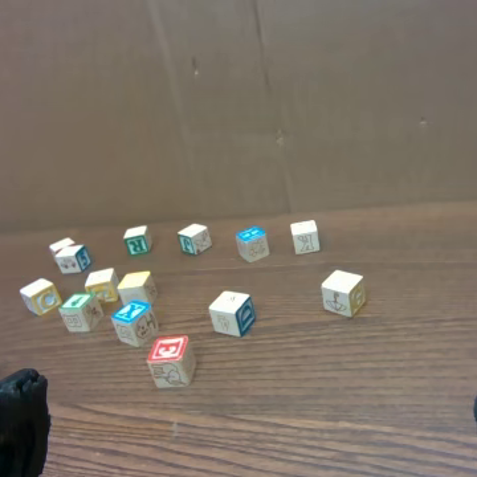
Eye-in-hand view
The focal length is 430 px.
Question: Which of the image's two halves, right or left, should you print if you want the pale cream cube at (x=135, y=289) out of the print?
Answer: right

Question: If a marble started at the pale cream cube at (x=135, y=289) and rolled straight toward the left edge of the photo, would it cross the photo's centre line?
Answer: no

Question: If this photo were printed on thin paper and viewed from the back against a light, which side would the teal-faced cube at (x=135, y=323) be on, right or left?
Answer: right

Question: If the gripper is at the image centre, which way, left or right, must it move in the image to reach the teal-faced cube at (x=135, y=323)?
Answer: left

